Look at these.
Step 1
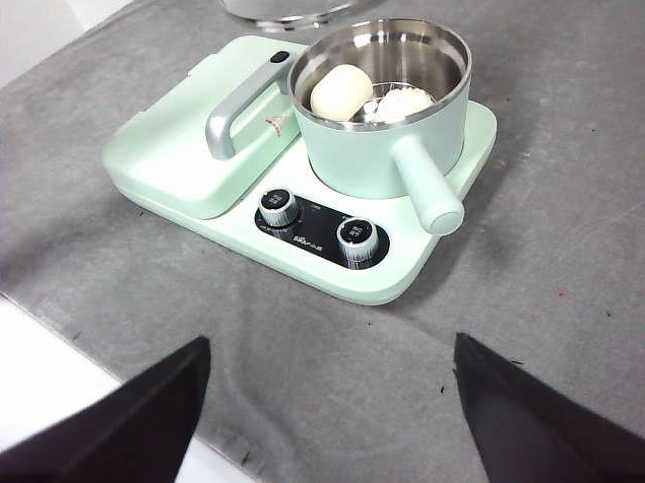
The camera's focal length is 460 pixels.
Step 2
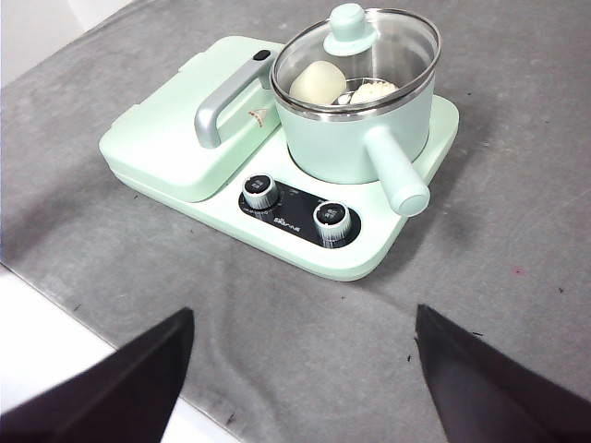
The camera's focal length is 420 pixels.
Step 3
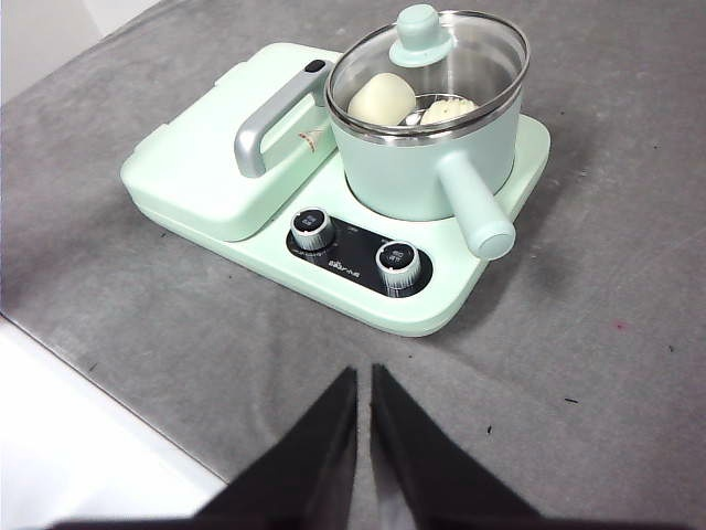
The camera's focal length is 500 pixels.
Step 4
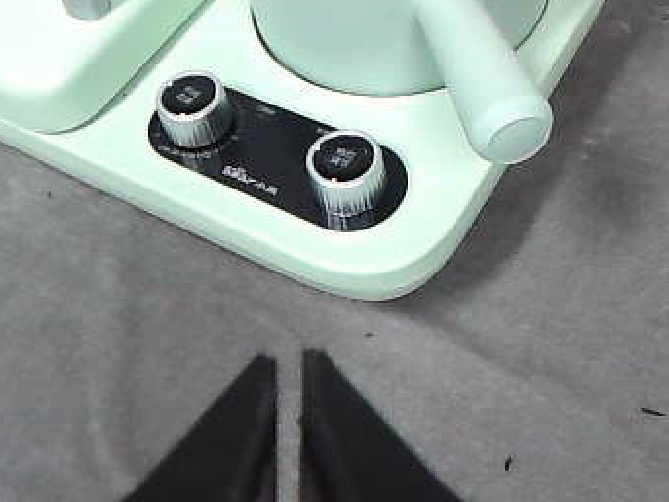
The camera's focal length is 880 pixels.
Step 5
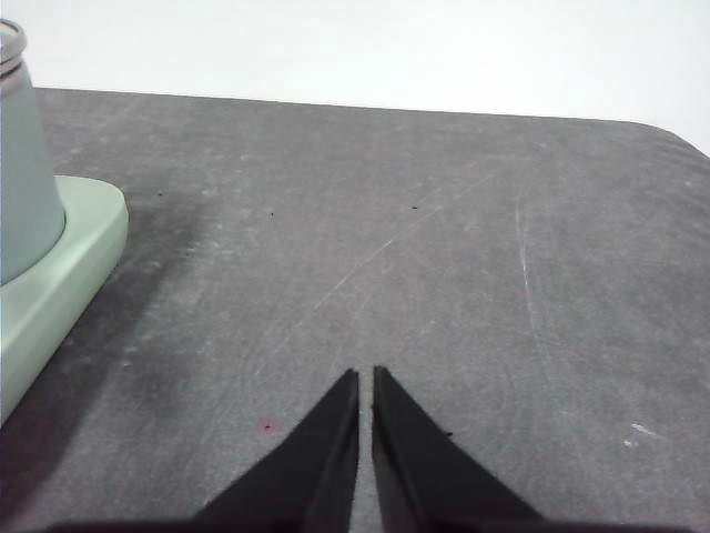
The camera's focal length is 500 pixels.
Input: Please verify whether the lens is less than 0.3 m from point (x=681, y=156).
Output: nope
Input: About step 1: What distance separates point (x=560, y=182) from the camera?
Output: around 0.464 m
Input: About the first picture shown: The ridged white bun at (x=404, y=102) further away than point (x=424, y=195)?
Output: yep
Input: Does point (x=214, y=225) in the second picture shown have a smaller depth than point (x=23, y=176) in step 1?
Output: yep
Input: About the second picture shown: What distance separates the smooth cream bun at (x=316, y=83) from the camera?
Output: around 0.420 m
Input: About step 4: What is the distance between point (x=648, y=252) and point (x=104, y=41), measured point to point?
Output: around 0.276 m
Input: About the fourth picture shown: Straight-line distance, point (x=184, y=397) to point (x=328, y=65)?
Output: around 0.166 m
